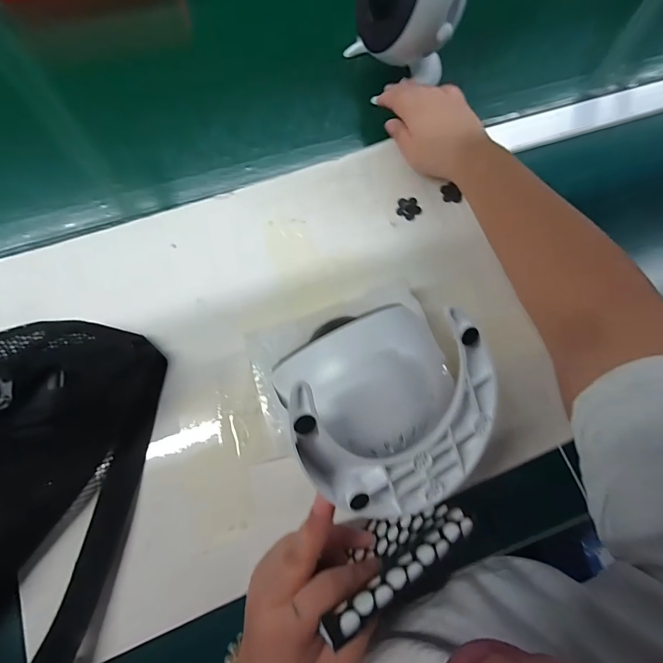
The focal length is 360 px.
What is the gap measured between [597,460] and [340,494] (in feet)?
0.539

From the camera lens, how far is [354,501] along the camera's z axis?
0.624 ft

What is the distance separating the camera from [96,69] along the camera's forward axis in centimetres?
62.7

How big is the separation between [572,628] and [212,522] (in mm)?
241

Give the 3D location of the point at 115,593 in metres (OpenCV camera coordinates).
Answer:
(-0.159, 0.193, 0.266)

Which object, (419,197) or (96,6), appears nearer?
(419,197)

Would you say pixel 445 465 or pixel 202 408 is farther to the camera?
pixel 202 408

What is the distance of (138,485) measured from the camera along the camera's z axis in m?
0.289

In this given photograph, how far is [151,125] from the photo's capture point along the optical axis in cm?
72.6

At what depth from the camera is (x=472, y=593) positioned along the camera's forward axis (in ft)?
0.819

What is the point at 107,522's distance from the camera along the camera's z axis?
10.81 inches

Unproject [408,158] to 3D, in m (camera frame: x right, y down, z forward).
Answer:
(0.080, -0.180, 0.375)

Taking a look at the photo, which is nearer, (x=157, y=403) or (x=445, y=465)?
(x=445, y=465)

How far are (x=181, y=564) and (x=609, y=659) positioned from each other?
0.879 ft

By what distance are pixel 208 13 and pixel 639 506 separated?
85.5 centimetres

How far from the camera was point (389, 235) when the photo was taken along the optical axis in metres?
0.367

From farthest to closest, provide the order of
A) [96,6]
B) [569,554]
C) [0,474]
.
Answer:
1. [96,6]
2. [569,554]
3. [0,474]

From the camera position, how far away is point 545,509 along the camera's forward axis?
293 mm

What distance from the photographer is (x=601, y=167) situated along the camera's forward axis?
1.357 feet

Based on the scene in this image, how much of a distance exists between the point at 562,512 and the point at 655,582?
0.387 ft

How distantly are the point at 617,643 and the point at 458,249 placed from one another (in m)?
0.289

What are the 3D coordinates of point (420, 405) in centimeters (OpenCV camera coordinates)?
(5.4, 4.5, 22.0)

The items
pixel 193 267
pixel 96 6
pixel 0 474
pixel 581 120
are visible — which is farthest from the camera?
pixel 96 6
